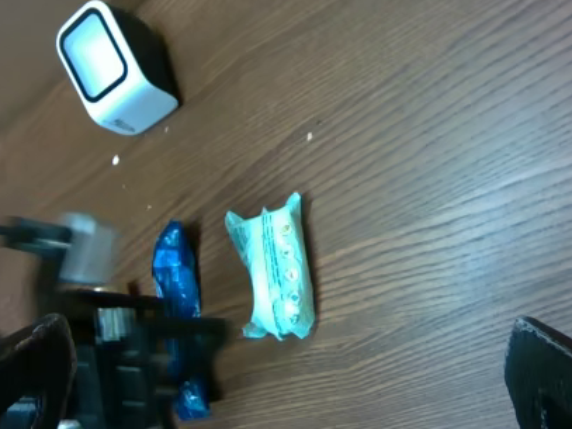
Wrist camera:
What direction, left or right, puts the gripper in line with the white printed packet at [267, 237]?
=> left
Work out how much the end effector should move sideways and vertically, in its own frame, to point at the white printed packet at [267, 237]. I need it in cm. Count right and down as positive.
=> -1.8, 13.7
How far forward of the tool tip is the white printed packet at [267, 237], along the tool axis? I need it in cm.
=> 25.6
